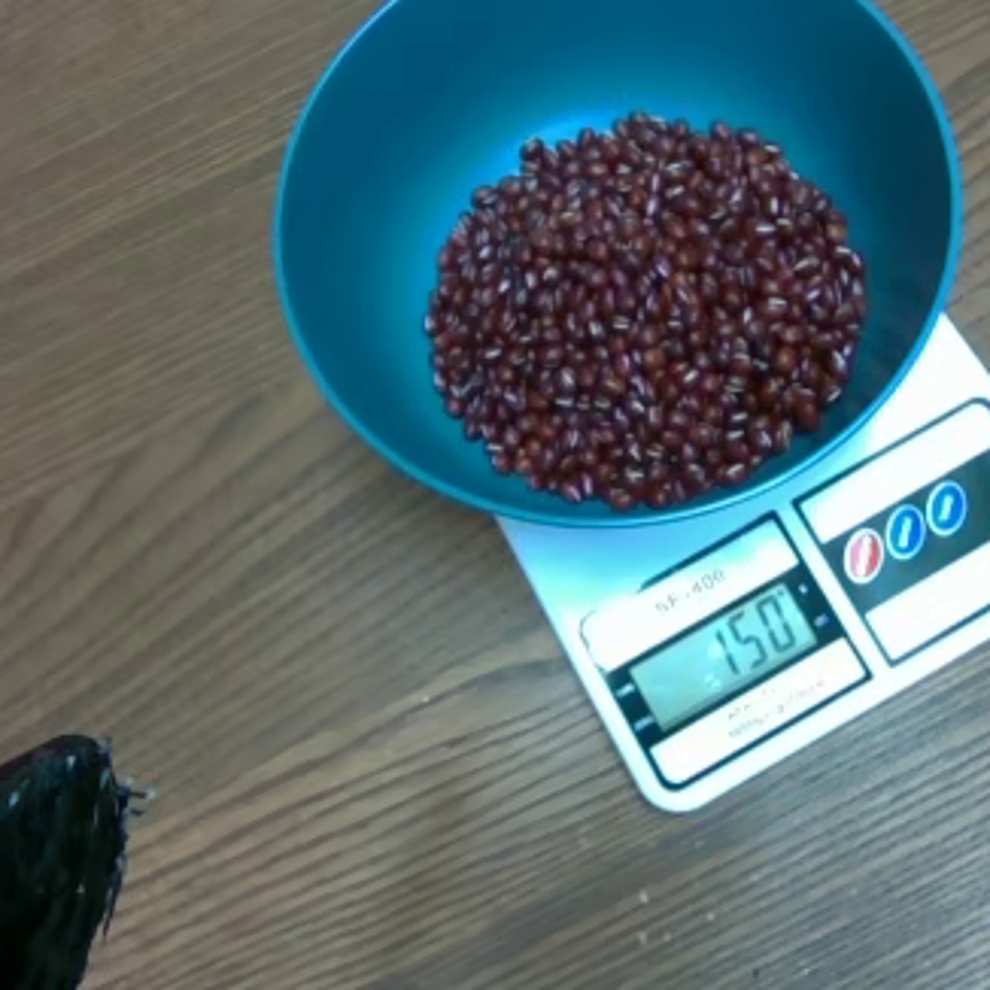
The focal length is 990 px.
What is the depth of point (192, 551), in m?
0.331
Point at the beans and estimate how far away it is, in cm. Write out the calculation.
Pixel: (645, 305)
Edges: (429, 314), (867, 314)
Apparent span = 867 - 429 = 438 px
Real span ≈ 12.8 cm
Depth = focal length * real span / apparent span = 990 * 12.8 / 438 = 28.9 cm
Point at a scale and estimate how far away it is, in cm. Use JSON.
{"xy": [961, 554], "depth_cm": 29.0}
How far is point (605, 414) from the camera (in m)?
0.274
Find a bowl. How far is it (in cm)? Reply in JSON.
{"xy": [356, 232], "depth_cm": 27.7}
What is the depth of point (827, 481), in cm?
29.6
